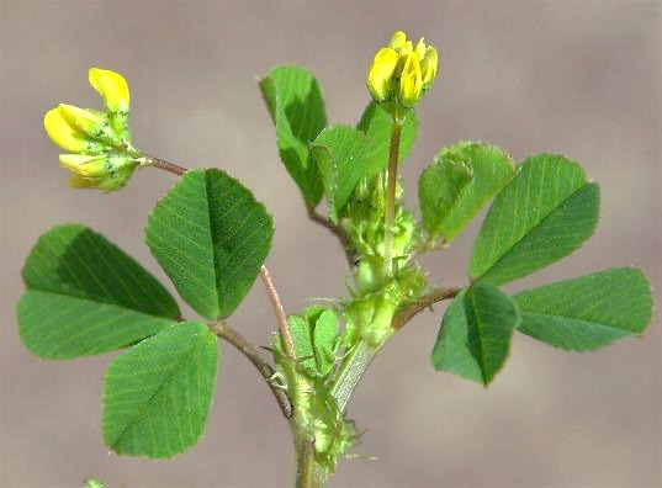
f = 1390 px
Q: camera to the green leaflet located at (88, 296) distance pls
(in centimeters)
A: 9.8
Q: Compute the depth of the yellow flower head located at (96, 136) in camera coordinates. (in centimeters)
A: 9.2
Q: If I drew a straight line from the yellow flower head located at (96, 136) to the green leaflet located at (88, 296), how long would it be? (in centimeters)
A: 1.2
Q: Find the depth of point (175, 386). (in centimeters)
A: 9.0
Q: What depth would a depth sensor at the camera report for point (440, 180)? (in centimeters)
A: 9.1
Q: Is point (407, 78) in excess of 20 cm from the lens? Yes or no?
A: No
